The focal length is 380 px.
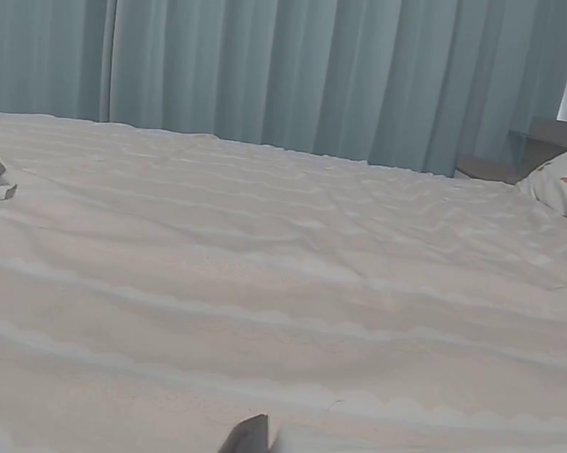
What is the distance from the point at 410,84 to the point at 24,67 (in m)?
1.440

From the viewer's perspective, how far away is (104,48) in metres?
1.161

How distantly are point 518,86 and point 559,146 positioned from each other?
1.151 ft

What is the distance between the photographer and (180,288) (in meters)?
0.287

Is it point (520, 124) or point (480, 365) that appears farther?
point (520, 124)

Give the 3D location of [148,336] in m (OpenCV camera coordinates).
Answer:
(-0.086, 0.071, 0.227)

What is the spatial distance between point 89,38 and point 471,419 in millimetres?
1474

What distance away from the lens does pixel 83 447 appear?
0.144m

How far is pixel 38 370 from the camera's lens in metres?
0.180

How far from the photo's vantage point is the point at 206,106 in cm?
125.4

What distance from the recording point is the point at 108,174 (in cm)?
54.7

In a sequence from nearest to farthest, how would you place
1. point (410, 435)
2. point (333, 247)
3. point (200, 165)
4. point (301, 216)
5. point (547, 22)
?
1. point (410, 435)
2. point (333, 247)
3. point (301, 216)
4. point (200, 165)
5. point (547, 22)

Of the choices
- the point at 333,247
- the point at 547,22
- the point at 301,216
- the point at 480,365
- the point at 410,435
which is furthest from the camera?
the point at 547,22

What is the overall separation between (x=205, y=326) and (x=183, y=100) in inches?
45.65

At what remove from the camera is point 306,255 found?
0.360 metres

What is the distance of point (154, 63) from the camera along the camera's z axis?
3.930ft

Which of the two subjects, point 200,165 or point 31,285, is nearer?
point 31,285

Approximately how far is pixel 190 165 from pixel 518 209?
2.180 ft

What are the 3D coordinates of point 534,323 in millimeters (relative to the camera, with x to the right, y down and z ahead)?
(241, 92, 315)

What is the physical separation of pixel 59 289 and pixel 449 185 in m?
0.851

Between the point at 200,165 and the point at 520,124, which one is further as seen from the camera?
the point at 520,124

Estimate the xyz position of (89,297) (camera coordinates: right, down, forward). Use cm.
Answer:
(-14.3, 5.2, 25.5)

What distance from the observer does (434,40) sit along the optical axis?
1.165 metres
